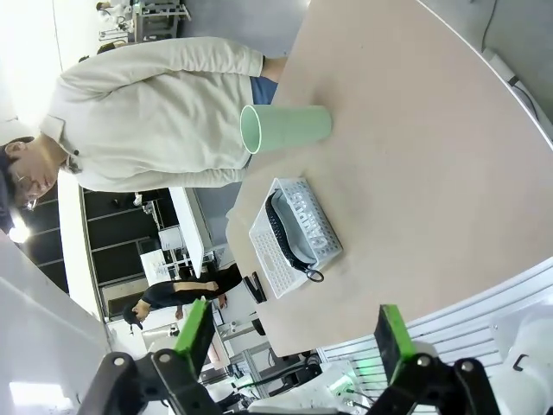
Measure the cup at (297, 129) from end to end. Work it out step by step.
Actual size: about 16.1 cm
Opposite edges: (240, 129), (331, 129)
Size in the image = 331 - 240 = 91 px
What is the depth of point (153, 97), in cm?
71.6
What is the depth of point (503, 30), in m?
0.755
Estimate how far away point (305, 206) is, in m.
0.609
